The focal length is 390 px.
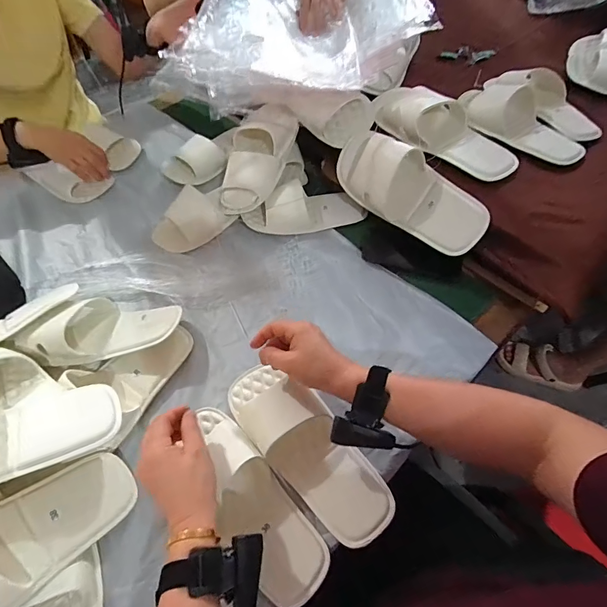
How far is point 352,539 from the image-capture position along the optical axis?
1.441 ft

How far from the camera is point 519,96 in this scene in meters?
0.630

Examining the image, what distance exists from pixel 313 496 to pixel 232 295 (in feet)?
1.071

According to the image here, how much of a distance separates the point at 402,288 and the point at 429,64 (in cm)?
51.5

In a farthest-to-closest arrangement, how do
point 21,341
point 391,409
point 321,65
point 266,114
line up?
point 266,114
point 321,65
point 21,341
point 391,409

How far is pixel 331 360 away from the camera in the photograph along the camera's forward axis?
1.452ft

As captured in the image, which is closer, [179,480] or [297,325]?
[179,480]

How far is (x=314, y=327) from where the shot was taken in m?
0.460

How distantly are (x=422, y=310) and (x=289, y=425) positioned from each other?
278 millimetres

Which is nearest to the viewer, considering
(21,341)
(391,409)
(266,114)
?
(391,409)

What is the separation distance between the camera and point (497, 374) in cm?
128.8

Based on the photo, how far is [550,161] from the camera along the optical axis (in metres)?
0.606

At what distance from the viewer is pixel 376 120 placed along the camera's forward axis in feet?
2.242

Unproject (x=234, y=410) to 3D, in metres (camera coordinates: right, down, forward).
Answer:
(-0.095, 0.147, 0.535)

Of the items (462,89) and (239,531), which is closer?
(239,531)

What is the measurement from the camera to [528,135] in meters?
0.626

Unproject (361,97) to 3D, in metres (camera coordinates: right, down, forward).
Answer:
(0.106, -0.376, 0.711)

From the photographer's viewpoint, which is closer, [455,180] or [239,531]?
[239,531]

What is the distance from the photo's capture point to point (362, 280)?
25.38 inches

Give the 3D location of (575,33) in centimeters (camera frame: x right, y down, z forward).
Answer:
(60.7, -60.2, 86.7)

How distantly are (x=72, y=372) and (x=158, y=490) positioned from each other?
0.787 ft

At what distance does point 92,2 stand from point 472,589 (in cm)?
123.6

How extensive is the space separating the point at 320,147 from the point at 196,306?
0.387 m
